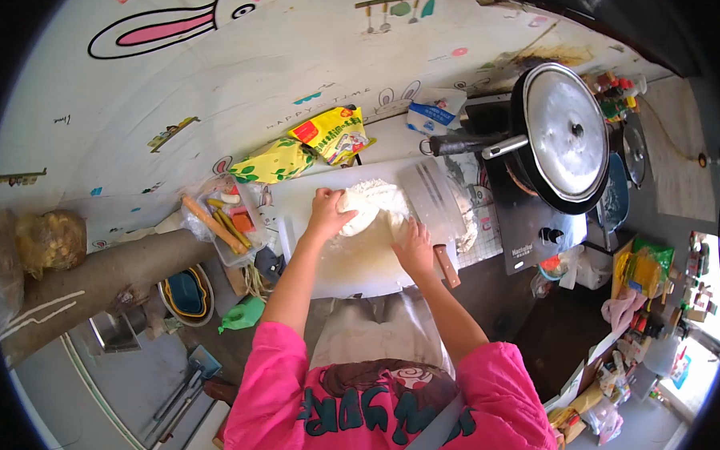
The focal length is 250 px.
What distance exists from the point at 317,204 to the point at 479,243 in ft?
1.411

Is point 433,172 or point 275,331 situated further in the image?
point 433,172

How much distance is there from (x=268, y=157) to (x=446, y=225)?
43.0 cm

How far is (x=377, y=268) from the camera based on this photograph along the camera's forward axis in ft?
2.003

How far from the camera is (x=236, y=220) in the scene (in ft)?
1.954

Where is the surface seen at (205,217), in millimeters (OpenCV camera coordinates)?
(-392, -23, 540)

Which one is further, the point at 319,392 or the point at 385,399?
the point at 319,392

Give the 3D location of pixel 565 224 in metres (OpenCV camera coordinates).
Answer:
(0.571, -0.009, 0.509)

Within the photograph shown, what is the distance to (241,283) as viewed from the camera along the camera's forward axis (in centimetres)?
114.0

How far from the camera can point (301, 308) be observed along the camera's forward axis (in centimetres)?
37.1

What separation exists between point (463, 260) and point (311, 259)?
0.408 meters

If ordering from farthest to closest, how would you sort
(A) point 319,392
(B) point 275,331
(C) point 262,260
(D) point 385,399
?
1. (C) point 262,260
2. (B) point 275,331
3. (A) point 319,392
4. (D) point 385,399

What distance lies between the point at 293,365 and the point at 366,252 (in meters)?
0.364

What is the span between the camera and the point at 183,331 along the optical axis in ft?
4.509

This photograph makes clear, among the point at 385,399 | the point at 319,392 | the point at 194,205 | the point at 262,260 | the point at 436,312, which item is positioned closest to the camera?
the point at 385,399

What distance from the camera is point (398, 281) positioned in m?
0.609

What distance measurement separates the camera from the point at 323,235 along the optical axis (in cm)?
45.4

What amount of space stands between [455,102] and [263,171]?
0.438m

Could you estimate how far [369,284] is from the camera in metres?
0.623

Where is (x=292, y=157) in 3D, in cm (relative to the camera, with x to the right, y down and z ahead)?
(-13.0, -13.1, 45.5)

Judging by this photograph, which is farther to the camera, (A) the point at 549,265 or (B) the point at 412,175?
(A) the point at 549,265

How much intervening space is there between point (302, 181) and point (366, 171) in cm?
16.1

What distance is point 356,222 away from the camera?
1.804 feet
